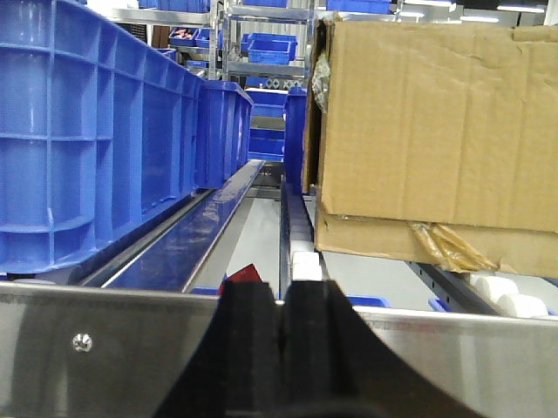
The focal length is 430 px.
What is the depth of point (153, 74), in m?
0.401
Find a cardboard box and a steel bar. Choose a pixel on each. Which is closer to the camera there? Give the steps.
Cardboard box: at (436, 122), depth: about 34.1 cm
Steel bar: at (105, 349), depth: about 20.4 cm
Depths: 20.4 < 34.1
Closer to the camera: steel bar
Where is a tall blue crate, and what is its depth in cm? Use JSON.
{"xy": [88, 131], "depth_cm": 28.3}
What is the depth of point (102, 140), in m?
0.307
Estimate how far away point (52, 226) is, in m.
0.257
